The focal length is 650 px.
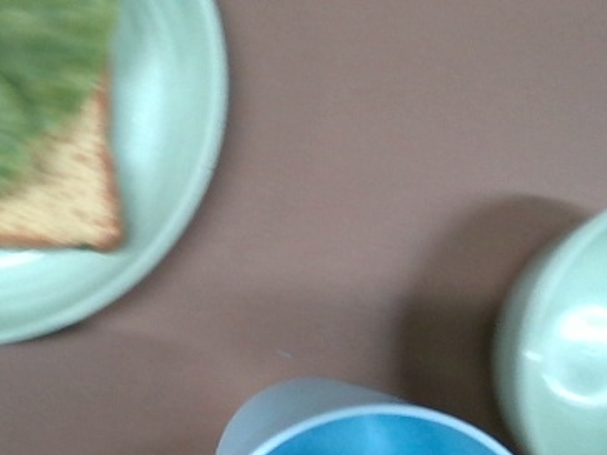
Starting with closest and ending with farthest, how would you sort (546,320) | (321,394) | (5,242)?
1. (321,394)
2. (5,242)
3. (546,320)

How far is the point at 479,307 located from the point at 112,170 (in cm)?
17.1

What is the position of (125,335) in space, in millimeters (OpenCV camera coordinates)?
(-75, 46, 264)

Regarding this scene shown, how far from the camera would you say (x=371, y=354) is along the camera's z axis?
0.286 m

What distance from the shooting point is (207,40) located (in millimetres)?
257

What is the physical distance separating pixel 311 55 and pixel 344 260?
8.9 centimetres

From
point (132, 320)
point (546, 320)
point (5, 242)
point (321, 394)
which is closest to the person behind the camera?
point (321, 394)

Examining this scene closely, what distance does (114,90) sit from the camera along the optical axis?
0.265 meters

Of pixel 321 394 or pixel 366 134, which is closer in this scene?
pixel 321 394

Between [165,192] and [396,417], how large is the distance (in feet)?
0.409

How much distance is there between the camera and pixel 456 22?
0.995 feet

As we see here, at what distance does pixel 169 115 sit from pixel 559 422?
0.213 metres

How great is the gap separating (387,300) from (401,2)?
13.0 centimetres

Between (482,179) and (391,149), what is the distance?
0.045 meters

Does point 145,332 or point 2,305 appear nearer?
point 2,305

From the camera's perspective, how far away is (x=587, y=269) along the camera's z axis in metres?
0.291

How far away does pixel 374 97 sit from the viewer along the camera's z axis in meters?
0.293

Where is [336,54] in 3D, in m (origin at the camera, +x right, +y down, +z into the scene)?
(0.013, -0.074, 0.291)

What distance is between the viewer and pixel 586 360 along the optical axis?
11.72 inches

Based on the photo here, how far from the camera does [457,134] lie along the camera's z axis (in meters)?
0.301

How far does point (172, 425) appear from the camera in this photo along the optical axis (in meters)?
0.265

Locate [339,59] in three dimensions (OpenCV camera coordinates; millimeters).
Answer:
(15, -72, 291)

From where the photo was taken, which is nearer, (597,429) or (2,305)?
(2,305)
